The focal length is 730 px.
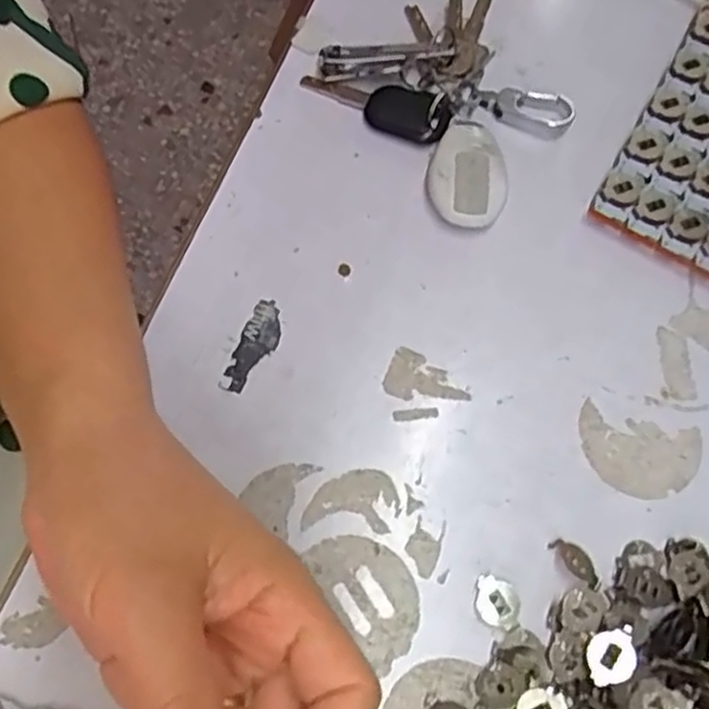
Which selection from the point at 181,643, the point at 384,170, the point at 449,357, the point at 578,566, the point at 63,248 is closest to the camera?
the point at 181,643

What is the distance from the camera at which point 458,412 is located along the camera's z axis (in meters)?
0.321

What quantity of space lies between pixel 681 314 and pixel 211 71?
1.183 meters

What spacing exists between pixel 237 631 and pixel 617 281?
0.236m

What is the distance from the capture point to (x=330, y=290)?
0.340m

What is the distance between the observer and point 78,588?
195 mm

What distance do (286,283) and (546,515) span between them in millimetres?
153

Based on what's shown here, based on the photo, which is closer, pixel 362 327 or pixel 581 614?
pixel 581 614

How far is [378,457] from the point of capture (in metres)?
0.310

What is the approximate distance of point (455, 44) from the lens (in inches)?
15.11

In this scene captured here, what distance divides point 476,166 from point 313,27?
0.129 metres

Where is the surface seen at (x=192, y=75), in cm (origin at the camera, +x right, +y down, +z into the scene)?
(-29.4, -50.5, 132.8)

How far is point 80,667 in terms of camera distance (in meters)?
0.272

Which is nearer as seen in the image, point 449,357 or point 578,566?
point 578,566

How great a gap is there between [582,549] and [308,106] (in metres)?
0.253

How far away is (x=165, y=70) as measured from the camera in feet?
4.347

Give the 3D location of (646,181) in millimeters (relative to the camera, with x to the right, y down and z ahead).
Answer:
(143, -85, 360)

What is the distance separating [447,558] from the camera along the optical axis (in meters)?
0.297

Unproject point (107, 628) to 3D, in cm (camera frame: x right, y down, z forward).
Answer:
(-6.4, 7.1, 19.1)

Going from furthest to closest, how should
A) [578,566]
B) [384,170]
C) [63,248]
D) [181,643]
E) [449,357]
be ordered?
[384,170] > [449,357] > [578,566] > [63,248] > [181,643]

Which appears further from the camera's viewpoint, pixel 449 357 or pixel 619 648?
pixel 449 357

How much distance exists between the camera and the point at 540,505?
308mm

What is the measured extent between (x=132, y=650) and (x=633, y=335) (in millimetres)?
255
